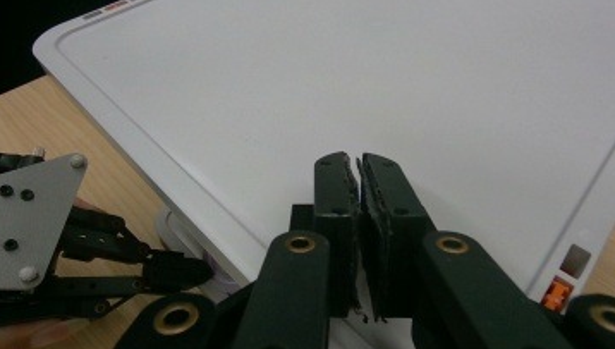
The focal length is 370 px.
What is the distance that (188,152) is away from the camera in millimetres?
130

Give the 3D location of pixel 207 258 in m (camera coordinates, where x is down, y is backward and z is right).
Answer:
(0.062, -0.282, -0.074)

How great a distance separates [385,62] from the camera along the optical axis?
160 mm

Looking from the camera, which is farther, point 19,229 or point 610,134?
point 19,229

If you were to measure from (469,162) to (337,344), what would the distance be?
0.247 ft

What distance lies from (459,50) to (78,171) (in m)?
0.186

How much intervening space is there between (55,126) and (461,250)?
45.4 cm

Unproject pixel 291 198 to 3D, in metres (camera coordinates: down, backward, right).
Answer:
(0.007, -0.116, -0.005)

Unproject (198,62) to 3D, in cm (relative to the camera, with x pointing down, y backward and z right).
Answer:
(-5.0, -16.6, -4.9)

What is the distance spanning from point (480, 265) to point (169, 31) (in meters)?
0.179

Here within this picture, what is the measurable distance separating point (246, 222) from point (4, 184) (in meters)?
0.121

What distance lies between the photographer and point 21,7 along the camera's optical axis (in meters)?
0.623

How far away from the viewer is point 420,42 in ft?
0.554

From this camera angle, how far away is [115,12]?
7.79 inches

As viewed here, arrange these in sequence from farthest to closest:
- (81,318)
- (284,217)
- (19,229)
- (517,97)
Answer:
(81,318), (19,229), (517,97), (284,217)

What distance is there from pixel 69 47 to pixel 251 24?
0.287ft

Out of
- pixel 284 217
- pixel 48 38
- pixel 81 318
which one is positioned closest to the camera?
pixel 284 217

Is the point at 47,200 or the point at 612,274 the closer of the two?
the point at 47,200

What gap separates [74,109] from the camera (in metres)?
0.422

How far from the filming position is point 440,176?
118 mm

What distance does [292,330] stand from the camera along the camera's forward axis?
5.0 centimetres

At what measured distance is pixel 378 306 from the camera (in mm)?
78

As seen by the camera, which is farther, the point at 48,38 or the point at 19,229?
the point at 48,38
